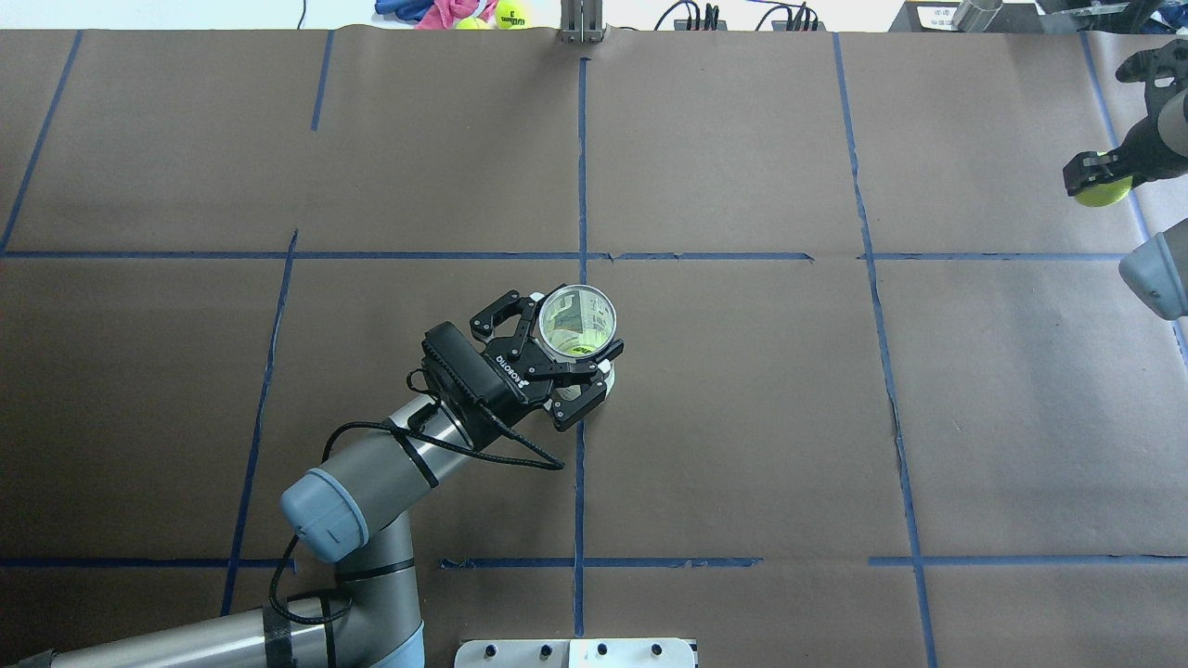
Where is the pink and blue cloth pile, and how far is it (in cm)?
(427, 14), 115.9 cm
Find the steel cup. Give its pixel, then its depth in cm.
(971, 16), 107.8 cm
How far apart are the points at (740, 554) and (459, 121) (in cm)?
72.3
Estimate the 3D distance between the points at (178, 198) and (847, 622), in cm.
104.5
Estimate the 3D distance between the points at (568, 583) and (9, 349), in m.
0.78
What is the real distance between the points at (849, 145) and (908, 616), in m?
0.65
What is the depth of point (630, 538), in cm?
76.5
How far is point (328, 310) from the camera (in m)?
0.86
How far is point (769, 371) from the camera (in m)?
0.84
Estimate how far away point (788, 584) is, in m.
0.75
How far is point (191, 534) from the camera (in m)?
0.76
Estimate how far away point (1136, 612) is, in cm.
74.4
